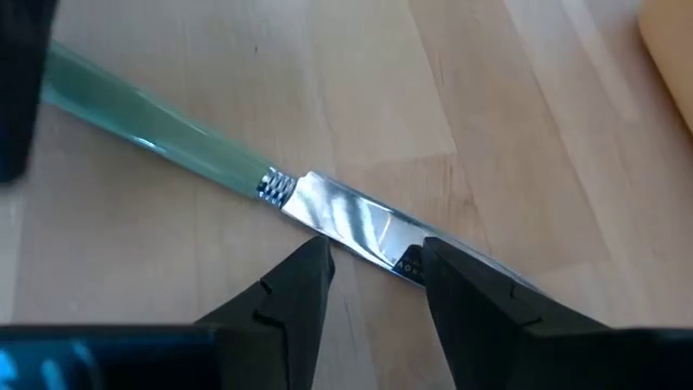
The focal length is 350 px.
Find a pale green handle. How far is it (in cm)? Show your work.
Position in the image: (82, 88)
Edge pixels: (140, 144), (162, 104)
Size in pixels = sqrt((162 - 140)^2 + (144 - 104)^2) = 46 px
True size ≈ 1.4 cm
Depth = focal length * true size / size in pixels = 350 * 1.4 / 46 = 10.7 cm
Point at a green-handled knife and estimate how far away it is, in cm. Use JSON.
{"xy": [376, 231], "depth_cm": 10.6}
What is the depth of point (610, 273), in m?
0.112
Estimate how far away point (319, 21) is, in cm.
12.7
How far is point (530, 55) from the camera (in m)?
0.135
